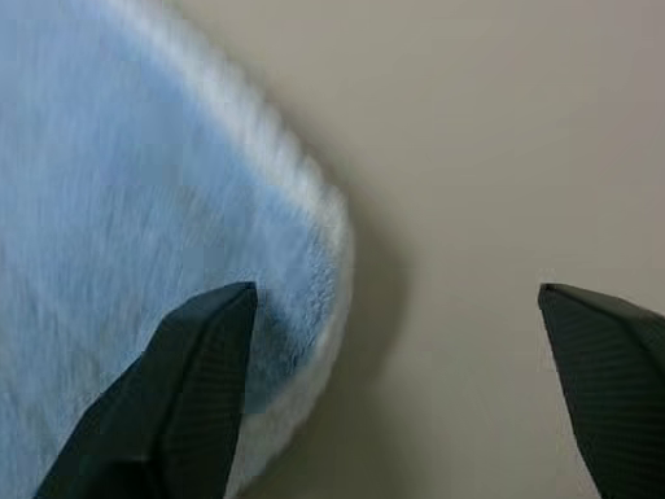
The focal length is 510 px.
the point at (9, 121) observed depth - 121 millimetres
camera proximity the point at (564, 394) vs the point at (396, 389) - the point at (564, 394)
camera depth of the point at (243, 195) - 109 millimetres
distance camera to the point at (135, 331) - 101 millimetres
